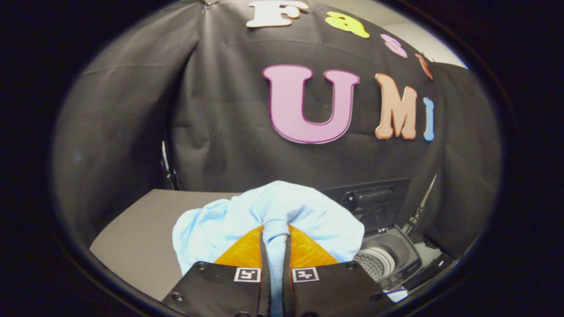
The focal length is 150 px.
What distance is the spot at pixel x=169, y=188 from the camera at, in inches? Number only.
16.3
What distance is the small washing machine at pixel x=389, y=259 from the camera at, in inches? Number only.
10.4
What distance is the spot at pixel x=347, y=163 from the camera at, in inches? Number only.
20.6
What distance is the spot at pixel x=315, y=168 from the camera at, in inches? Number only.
20.4
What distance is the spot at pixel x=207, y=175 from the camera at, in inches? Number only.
18.0
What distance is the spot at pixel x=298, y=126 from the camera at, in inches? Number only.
18.3
